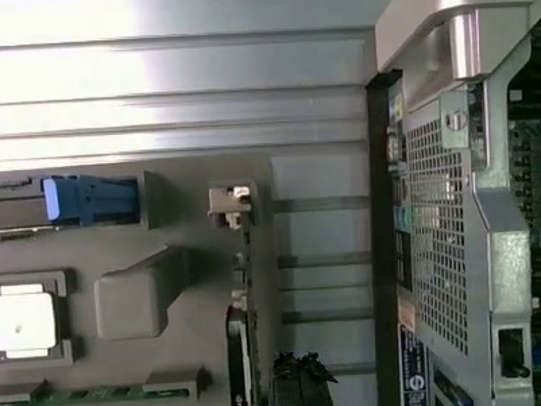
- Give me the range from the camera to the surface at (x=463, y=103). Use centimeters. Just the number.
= 22.3
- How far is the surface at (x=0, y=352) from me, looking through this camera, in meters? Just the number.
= 0.356
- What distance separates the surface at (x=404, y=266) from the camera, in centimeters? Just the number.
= 34.1
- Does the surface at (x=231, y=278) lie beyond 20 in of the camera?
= Nope.
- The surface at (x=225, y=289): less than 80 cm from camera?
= Yep.
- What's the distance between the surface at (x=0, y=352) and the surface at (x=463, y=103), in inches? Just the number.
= 12.9
